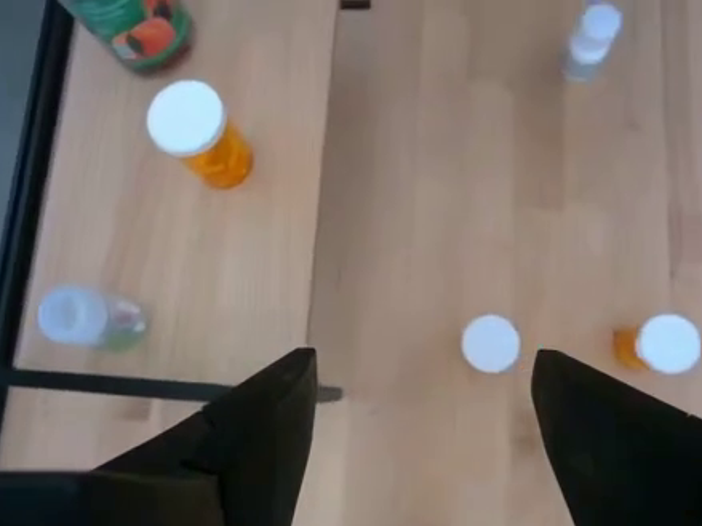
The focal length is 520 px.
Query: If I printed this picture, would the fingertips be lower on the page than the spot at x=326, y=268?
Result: Yes.
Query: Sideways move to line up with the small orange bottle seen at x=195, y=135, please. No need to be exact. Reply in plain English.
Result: It's 11 centimeters to the left.
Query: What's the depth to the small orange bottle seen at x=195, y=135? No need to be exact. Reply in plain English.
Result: Close to 30 centimeters.
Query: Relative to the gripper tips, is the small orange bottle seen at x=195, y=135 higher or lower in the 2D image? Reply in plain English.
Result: In the 2D image, the small orange bottle seen at x=195, y=135 appears higher than the gripper tips.
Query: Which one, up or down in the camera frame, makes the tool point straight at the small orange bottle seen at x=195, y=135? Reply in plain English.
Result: Shift up, then it points at the small orange bottle seen at x=195, y=135.
